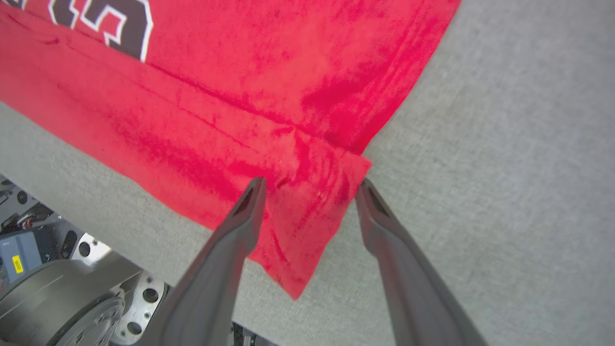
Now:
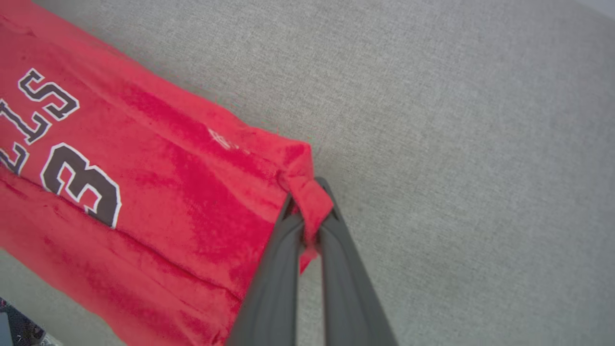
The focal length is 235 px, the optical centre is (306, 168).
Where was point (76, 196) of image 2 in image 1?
[93, 23]
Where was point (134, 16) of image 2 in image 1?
out of view
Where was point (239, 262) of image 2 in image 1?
[312, 95]
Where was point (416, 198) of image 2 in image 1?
[548, 22]
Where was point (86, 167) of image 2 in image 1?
out of view
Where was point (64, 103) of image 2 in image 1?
out of view
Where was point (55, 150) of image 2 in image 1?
out of view
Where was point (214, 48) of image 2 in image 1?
out of view
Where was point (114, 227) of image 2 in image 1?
[144, 58]
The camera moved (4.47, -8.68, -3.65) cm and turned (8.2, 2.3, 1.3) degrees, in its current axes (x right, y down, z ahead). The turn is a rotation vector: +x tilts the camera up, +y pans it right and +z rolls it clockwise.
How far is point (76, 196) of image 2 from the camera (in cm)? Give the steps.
Match in image 1: (93, 23)
Lens distortion: too large to triangulate
Depth ≈ 17.6 cm
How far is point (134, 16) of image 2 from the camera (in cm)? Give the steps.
Match in image 1: out of view, so can't triangulate
Depth ≈ 19.8 cm
